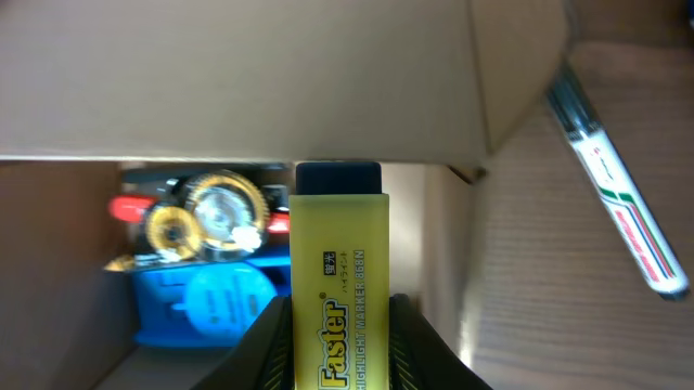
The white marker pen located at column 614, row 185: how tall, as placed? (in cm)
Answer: 1.7 centimetres
